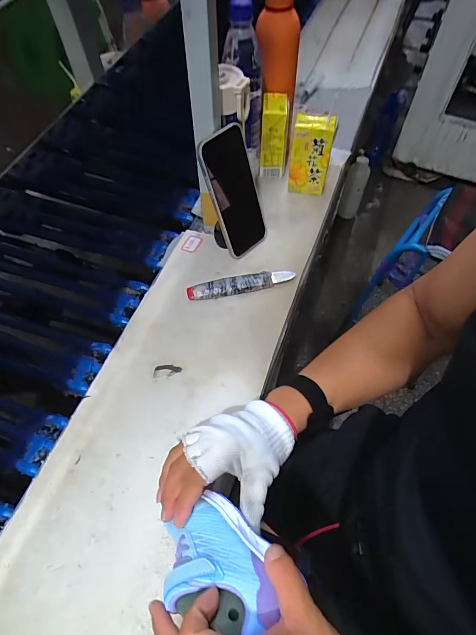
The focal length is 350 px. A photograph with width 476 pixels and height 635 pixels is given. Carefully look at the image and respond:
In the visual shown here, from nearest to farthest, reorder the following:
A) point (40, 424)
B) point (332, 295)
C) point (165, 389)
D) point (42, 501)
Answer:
1. point (42, 501)
2. point (165, 389)
3. point (40, 424)
4. point (332, 295)

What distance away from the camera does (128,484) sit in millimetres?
387

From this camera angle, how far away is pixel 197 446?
0.336 m

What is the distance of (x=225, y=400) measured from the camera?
1.495ft

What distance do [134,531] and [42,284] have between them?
0.536 metres

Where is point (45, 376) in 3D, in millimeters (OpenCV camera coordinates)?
(-316, 105, 573)

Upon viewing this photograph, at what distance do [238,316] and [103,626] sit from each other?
1.373 ft

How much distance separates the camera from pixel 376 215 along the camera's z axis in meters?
1.818

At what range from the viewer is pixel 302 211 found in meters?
0.689

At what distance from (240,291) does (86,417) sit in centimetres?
28.8

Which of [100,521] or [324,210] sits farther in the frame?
[324,210]

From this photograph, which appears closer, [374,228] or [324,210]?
[324,210]

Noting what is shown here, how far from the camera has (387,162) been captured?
1.964 metres

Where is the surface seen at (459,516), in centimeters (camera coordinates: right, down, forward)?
(17.7, 15.8, 24.7)

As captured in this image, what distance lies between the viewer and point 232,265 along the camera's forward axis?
611 mm

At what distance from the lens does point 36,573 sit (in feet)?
1.062

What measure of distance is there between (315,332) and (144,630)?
45.26 inches

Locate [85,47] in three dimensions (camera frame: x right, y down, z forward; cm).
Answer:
(-19.3, -32.4, 54.9)

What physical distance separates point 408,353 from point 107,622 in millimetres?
430

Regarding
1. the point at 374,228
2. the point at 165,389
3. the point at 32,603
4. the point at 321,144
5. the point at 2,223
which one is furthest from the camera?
the point at 374,228

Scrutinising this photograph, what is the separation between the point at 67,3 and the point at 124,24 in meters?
0.194

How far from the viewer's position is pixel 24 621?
295mm
